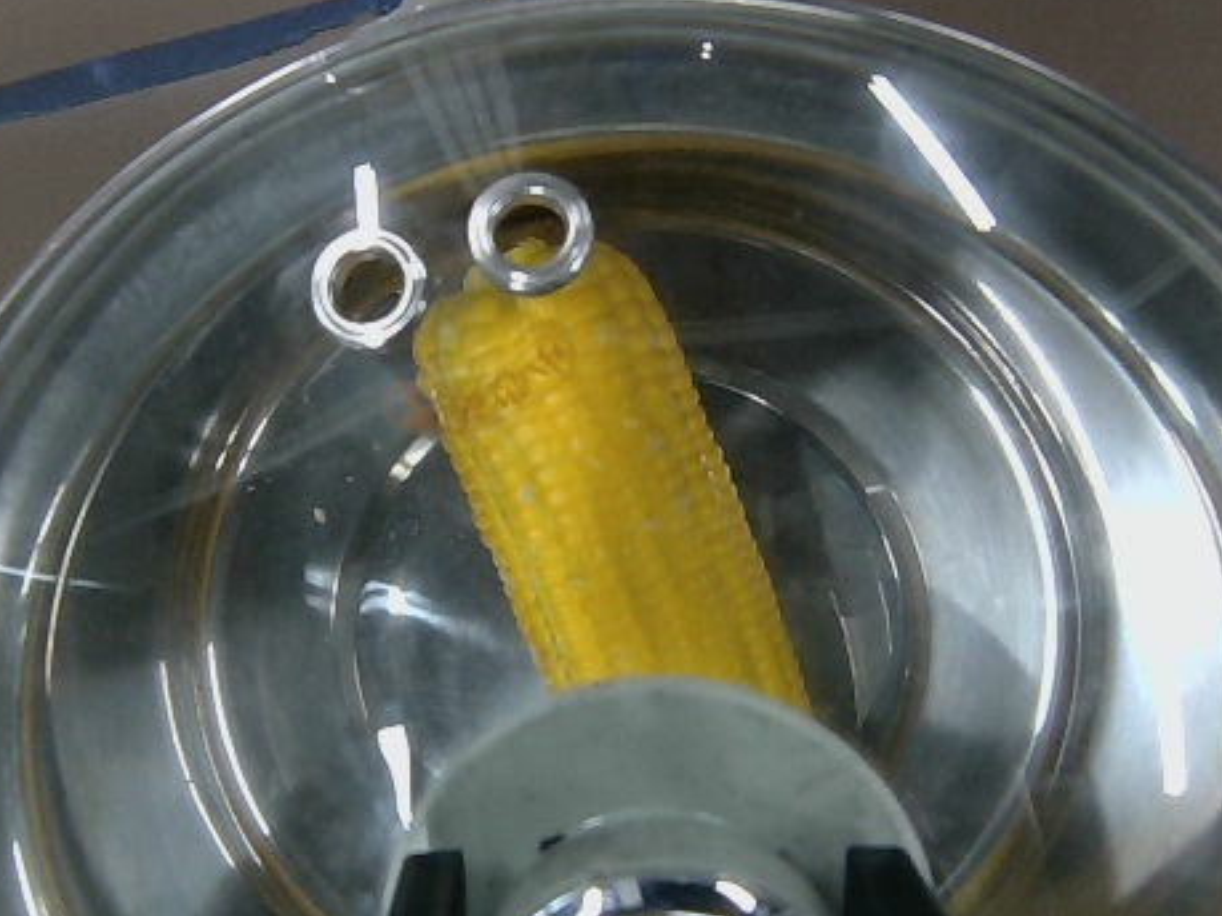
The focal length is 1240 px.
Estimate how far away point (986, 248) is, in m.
0.20
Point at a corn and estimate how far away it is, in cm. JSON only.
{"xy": [571, 419], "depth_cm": 22.2}
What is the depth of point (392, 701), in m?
0.29
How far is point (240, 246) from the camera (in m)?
0.19
